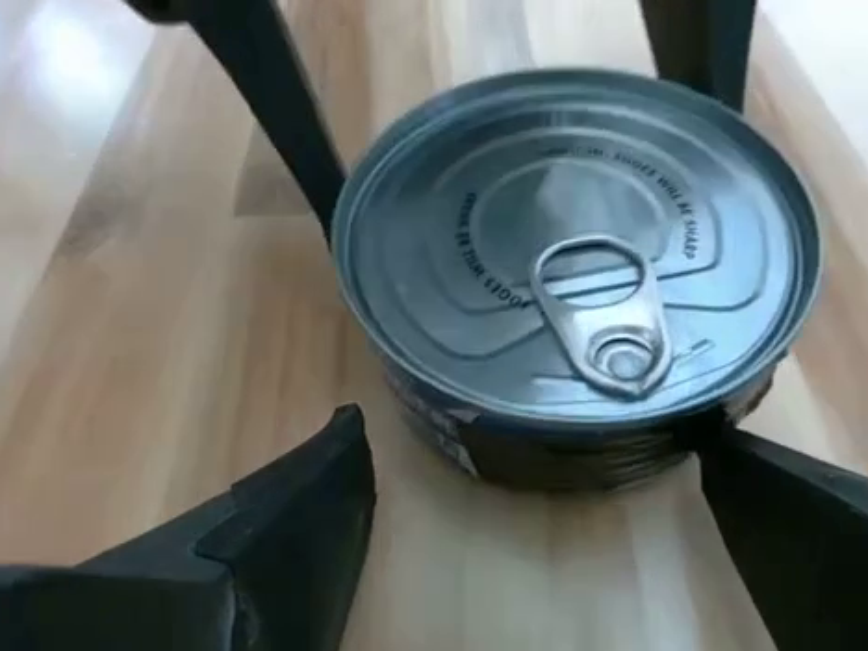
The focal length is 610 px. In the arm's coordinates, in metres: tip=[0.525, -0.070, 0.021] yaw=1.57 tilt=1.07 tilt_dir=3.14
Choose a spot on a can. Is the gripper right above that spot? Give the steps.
Can: pixel (577, 247)
Going straight down, the gripper lands at: (551, 439)
Error right in the image ≈ 0.004 m
Error up in the image ≈ 0.019 m
Image right, in the arm's axes = (cos(yaw), sin(yaw)) = (cos(1.57), sin(1.57)) = (0.001, 1.000)
Image up, in the arm's axes = (-sin(yaw), cos(yaw)) = (-1.000, 0.001)
Move = error right × image right + error up × image up = 0.004 × (0.001, 1.000) + 0.019 × (-1.000, 0.001) = (-0.019, 0.004) m
New position = tip + move = (0.525, -0.070) + (-0.019, 0.004) = (0.506, -0.066) m
Length of the move = √((-0.019)² + 0.004²) = 0.019 m
Lined up (within 0.02 m)? 0.019 < 0.02, so yes
